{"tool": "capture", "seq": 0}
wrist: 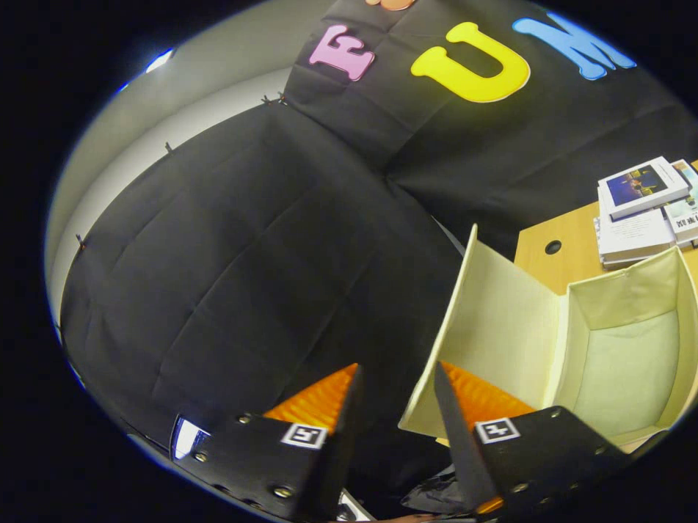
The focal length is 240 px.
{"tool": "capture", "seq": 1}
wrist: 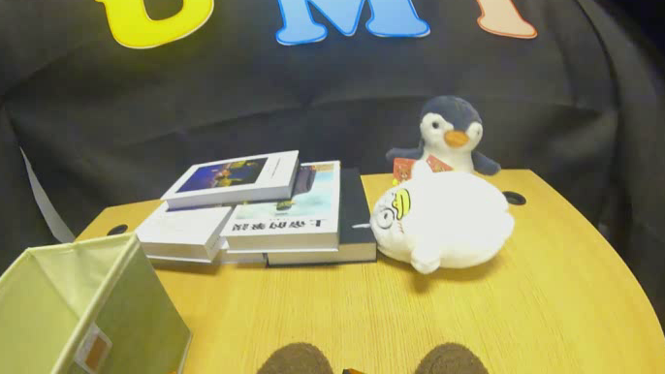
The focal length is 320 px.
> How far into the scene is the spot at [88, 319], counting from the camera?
16.3 cm
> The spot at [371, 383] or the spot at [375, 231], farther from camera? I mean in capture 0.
the spot at [375, 231]
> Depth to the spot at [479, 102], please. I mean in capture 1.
69.8 cm
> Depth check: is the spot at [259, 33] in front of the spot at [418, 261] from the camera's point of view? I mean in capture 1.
no
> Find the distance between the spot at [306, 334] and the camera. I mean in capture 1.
32.6 cm
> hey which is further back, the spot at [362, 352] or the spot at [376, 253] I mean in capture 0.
the spot at [376, 253]
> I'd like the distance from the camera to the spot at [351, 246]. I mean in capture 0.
77.0 cm
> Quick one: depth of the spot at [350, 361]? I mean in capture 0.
66.6 cm
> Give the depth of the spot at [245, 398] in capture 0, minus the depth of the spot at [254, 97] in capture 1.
-22.3 cm
